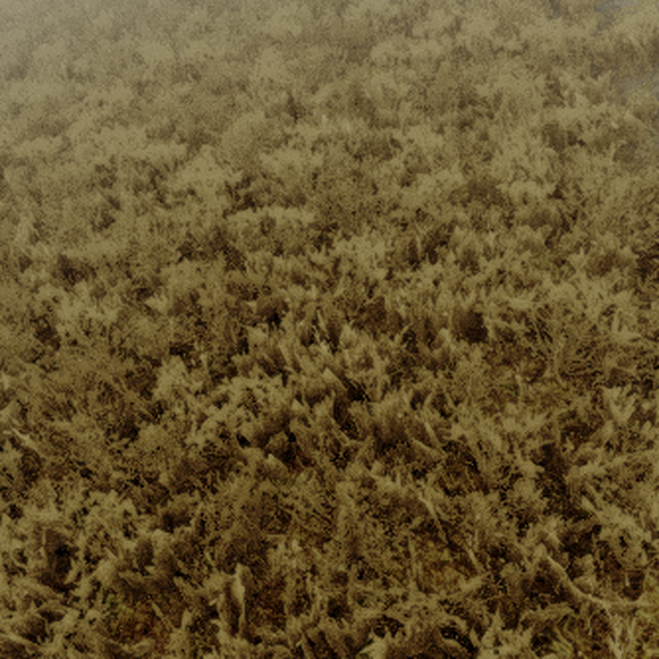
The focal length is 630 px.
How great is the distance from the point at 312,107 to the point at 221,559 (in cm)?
515

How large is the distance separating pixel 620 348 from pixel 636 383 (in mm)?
364

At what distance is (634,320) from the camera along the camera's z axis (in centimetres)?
405

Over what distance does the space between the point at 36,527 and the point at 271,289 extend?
2.43 meters

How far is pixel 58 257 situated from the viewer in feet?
19.7

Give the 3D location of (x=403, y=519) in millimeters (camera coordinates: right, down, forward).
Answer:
(394, 1106, 3973)

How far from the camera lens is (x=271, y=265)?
5668 millimetres

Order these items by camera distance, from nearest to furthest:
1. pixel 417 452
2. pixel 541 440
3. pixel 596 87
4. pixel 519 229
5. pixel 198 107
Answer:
pixel 541 440 < pixel 417 452 < pixel 519 229 < pixel 596 87 < pixel 198 107

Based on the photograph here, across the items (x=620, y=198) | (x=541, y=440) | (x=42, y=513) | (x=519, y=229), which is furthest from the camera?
(x=519, y=229)

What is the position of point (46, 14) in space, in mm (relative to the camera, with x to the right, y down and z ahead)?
(-5703, -6377, 11510)

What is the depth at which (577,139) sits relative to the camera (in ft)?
19.6

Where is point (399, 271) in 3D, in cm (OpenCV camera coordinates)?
(49, -46, 494)

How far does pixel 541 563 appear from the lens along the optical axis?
11.8ft

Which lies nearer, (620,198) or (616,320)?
(616,320)

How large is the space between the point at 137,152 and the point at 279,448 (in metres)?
3.94

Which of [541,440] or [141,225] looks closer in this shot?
[541,440]

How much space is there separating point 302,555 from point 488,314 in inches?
79.3

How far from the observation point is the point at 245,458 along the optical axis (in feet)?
13.6

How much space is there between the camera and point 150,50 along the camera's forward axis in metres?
8.73

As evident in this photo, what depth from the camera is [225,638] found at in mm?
3342

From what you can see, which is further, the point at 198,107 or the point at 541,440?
the point at 198,107

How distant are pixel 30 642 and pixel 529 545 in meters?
2.66

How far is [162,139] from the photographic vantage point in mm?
6835
